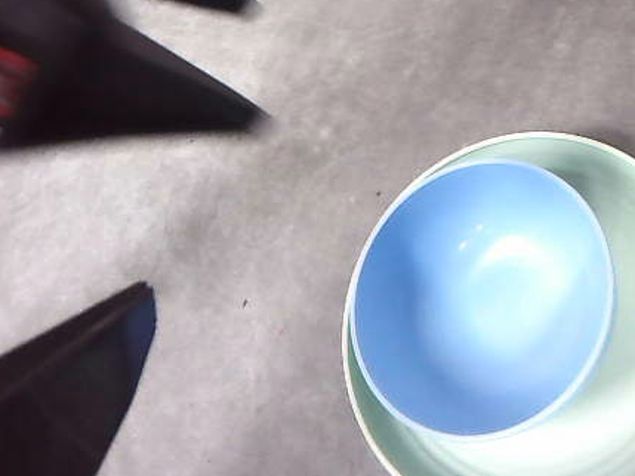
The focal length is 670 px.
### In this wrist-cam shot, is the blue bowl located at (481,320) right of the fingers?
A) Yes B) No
A

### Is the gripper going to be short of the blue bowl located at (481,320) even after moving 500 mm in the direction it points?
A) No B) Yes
A

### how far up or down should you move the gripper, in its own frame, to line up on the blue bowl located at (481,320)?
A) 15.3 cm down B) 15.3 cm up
A

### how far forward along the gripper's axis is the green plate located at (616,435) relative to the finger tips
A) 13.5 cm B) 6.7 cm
A

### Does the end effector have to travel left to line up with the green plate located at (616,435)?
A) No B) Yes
A

